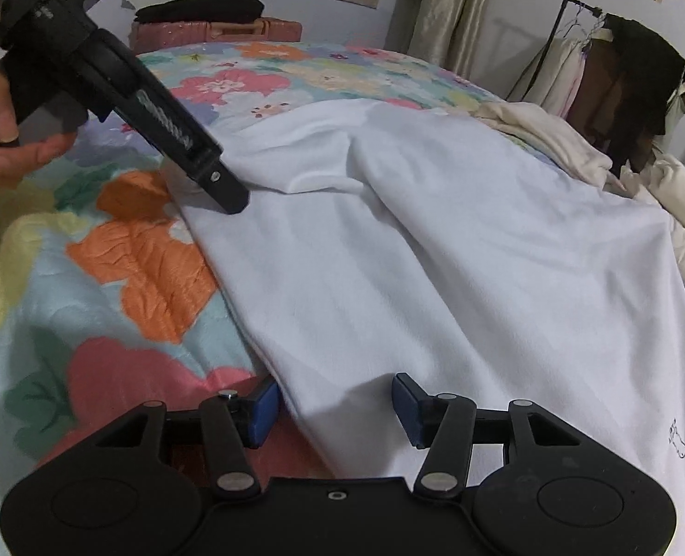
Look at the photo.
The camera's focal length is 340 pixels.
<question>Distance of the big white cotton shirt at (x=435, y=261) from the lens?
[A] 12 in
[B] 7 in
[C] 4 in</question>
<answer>[B] 7 in</answer>
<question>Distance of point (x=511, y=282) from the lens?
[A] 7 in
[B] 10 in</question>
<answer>[A] 7 in</answer>
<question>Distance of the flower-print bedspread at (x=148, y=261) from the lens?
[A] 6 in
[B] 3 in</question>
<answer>[A] 6 in</answer>
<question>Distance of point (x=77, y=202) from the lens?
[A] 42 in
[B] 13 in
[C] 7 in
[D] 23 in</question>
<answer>[C] 7 in</answer>
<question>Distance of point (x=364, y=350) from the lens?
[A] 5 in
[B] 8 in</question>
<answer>[A] 5 in</answer>
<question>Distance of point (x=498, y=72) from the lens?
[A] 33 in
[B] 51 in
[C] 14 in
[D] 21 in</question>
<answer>[B] 51 in</answer>
